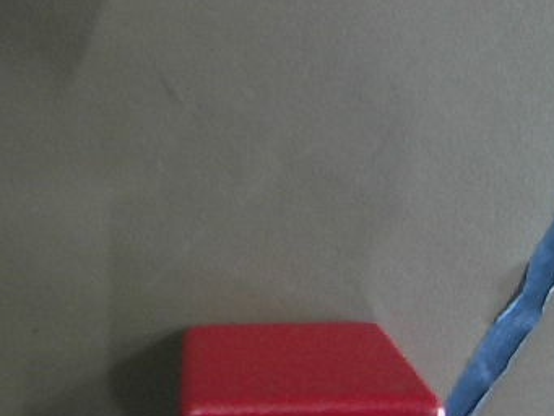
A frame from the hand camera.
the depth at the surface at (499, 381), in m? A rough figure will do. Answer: 0.20 m or so.
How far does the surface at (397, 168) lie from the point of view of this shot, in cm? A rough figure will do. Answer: 19 cm.
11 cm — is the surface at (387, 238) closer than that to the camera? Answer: No
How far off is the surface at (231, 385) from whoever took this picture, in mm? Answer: I'd say 147 mm.
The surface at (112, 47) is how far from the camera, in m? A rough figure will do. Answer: About 0.18 m from the camera.
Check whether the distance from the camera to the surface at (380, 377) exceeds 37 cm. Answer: No
